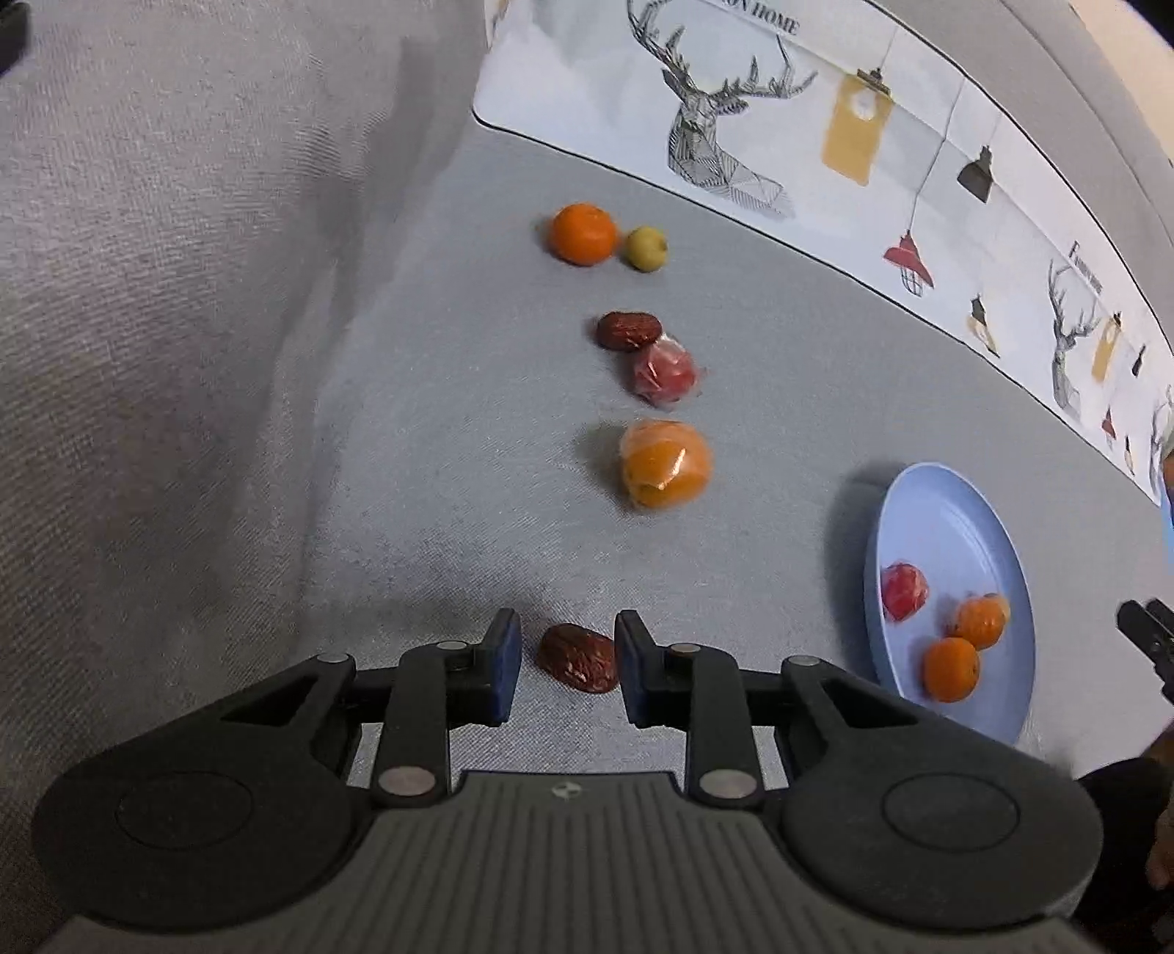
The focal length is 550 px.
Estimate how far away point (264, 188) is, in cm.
9.1
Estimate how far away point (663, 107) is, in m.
0.372
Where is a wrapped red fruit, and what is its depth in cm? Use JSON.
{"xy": [665, 372], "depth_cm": 24.9}
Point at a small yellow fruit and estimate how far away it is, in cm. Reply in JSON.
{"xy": [646, 250], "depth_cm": 28.9}
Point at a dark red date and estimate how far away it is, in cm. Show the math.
Location: (577, 658)
Endpoints: (569, 687), (590, 630)
Span in pixels = √((590 - 569)² + (687 - 630)²) = 61 px
True span ≈ 2.2 cm
Depth = focal length · true span / span in pixels = 550 · 2.2 / 61 = 19.8 cm
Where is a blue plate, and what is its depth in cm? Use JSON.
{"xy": [946, 514], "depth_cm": 31.0}
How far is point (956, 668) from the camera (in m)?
0.234
